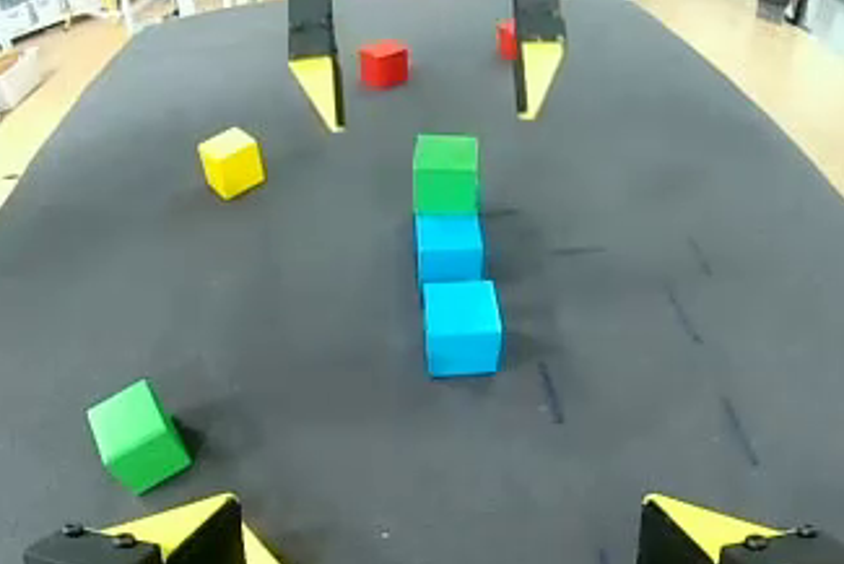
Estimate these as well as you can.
The real width of the blue cube near (463, 318) is roughly 3.0 centimetres.
The z-distance from the camera to the green cube near (141, 448) is 18.0 centimetres.
By my estimate, the blue cube near (463, 318) is 22.5 centimetres from the camera.
